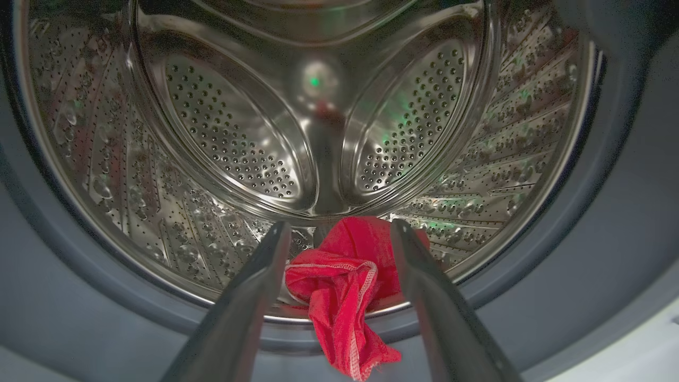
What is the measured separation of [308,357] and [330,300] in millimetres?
47

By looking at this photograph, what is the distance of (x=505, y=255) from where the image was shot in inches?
6.83

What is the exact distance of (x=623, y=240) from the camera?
112 mm

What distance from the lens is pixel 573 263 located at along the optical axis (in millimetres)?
133

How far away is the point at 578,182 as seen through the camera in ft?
0.44

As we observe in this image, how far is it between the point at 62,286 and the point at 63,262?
1.5cm

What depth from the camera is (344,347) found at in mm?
180

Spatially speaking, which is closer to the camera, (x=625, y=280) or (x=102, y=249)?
(x=625, y=280)

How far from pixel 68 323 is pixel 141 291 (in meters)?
0.05

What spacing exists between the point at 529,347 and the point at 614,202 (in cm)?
9.0

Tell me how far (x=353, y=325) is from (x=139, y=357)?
0.14 metres

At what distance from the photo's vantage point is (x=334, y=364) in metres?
0.18

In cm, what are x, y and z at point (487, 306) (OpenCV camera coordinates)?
(10.1, 6.7, 17.2)

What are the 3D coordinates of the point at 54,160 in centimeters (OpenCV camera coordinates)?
(-18.3, -3.1, 15.6)

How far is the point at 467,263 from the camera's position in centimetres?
20.0

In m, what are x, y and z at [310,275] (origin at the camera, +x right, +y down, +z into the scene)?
(-0.023, 0.054, 0.208)

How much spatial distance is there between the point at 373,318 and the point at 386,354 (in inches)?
1.22

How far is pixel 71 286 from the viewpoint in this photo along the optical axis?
5.66 inches

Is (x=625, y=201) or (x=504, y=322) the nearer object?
(x=625, y=201)

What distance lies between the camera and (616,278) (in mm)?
115

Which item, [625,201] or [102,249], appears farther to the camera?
[102,249]
